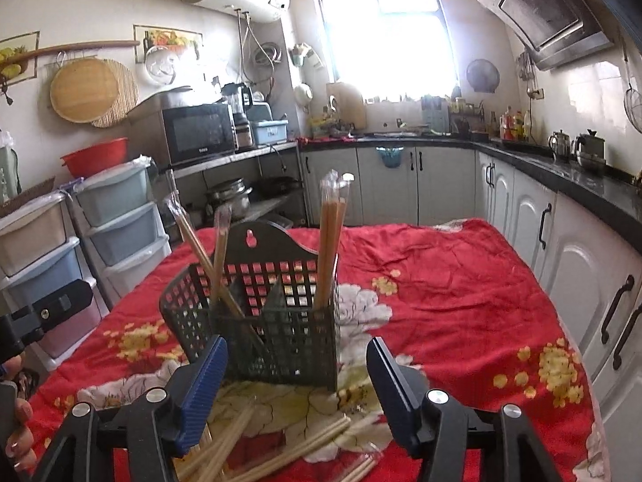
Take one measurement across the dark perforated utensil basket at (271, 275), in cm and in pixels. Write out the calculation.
True span ≈ 16.9 cm
Edge pixels: (244, 380), (262, 221)
Span in the image = √((262 - 244)² + (380 - 221)²) = 160 px
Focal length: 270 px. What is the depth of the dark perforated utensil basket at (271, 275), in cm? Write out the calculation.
Depth = focal length · true span / span in the image = 270 · 16.9 / 160 = 28.5 cm
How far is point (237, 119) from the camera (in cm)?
132.5
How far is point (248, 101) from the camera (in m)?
1.348
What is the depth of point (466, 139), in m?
1.473
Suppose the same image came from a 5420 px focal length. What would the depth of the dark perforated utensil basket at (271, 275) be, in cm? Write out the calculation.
Depth = focal length · true span / span in the image = 5420 · 16.9 / 160 = 572.5 cm
